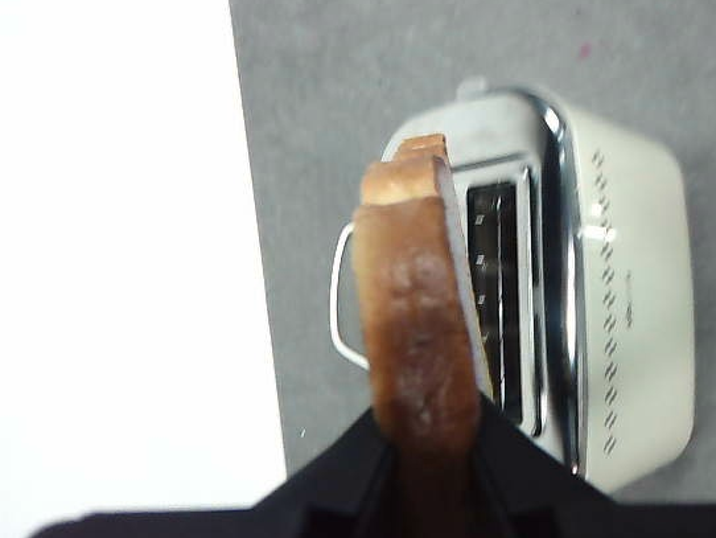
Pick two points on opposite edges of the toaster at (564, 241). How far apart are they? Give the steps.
True size ≈ 26.2 cm
Edges: (499, 88), (660, 465)
Size in the image = √((660 − 499)² + (465 − 88)²) = 410 px
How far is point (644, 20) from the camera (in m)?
0.476
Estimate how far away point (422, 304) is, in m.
0.096
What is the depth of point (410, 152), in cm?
15.7
